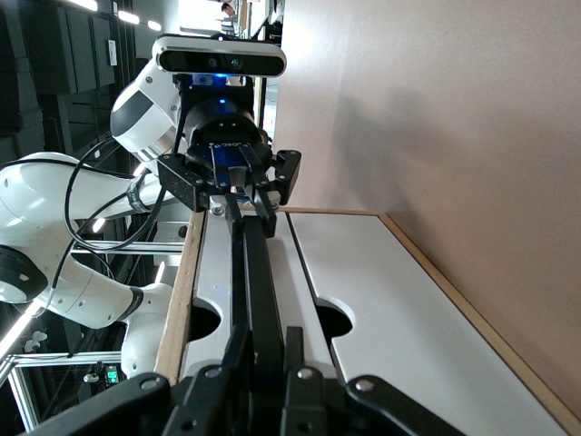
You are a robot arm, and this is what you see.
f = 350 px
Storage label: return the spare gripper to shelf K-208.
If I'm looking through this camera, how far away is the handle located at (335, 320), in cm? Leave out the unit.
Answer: 23.0
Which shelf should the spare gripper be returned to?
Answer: Shelf K-208
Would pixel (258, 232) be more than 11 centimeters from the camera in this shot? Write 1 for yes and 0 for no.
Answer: 1
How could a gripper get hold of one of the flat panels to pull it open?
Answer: Hook a finger into its cut-out
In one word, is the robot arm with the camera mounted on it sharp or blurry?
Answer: Sharp
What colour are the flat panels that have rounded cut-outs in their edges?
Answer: The panels are white.
